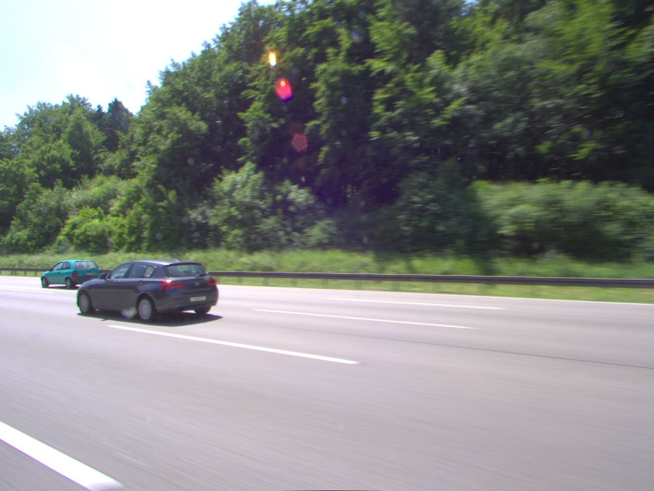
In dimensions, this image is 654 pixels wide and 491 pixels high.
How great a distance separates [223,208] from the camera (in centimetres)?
3418

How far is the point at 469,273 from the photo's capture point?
2024 cm

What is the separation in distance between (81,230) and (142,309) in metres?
41.5

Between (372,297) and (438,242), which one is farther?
(438,242)

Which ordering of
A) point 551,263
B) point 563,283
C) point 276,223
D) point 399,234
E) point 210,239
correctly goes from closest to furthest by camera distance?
point 563,283 < point 551,263 < point 399,234 < point 276,223 < point 210,239

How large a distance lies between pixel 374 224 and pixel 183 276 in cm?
1885

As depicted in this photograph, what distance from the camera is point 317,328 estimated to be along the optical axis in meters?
8.31

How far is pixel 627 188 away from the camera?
22.4 m

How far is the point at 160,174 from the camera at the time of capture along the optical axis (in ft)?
129

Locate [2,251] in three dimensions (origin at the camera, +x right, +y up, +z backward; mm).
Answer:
(-42620, -770, -53057)

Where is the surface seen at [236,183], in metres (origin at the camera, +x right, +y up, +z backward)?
(-7.72, 5.08, -34.45)

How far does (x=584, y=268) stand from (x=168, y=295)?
1748 centimetres

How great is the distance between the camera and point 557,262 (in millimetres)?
18575

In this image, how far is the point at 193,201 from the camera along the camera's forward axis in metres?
37.4

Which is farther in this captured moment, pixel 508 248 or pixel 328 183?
pixel 328 183

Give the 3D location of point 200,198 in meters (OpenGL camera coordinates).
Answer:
(-12.35, 4.41, -39.54)

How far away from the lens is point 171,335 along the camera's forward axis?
7.65 metres

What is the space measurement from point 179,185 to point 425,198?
2343 centimetres

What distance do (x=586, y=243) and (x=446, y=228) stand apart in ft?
22.1

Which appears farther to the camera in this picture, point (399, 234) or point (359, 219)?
point (359, 219)

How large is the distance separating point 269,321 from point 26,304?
30.0ft

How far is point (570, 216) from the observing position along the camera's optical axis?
19701 mm

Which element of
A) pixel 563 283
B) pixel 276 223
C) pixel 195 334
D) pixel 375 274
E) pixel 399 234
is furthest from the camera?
pixel 276 223
